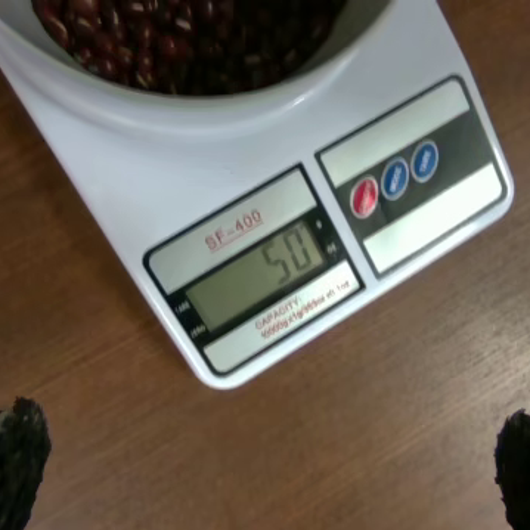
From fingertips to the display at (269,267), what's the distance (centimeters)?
About 9.1 cm
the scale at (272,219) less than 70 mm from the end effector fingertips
No
